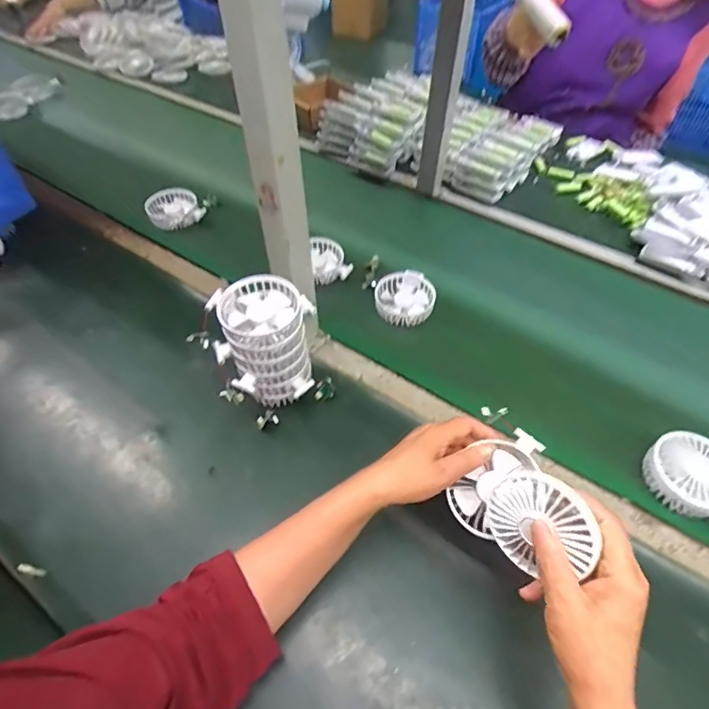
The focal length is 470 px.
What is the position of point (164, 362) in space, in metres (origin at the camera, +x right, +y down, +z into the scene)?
(-0.267, 0.011, 0.654)

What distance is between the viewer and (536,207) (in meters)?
0.892

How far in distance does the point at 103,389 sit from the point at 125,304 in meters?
0.166

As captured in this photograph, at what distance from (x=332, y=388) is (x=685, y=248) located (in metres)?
0.618

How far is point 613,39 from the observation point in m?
0.995

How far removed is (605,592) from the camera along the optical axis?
31.6 cm

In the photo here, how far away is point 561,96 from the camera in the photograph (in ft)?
3.543

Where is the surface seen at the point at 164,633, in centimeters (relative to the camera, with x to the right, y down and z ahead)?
(-14.9, 21.9, 36.5)

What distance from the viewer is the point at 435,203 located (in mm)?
920

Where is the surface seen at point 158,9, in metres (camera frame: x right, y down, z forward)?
(-0.678, -1.192, 1.608)

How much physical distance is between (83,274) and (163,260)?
124 mm

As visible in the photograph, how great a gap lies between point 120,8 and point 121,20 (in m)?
0.140

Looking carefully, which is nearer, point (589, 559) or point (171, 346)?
point (589, 559)

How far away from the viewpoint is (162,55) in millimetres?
1182

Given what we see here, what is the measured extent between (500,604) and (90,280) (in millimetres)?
738

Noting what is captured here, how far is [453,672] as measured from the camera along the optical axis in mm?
429

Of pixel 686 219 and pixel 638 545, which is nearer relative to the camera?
pixel 638 545

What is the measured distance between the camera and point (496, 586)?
1.557 feet

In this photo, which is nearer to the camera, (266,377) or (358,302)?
(266,377)

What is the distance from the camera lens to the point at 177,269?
2.598 feet

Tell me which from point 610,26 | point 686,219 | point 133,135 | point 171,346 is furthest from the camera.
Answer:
point 133,135

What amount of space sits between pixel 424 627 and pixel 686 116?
2.714m

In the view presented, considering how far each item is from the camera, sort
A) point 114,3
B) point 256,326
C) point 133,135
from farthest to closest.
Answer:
point 114,3 → point 133,135 → point 256,326
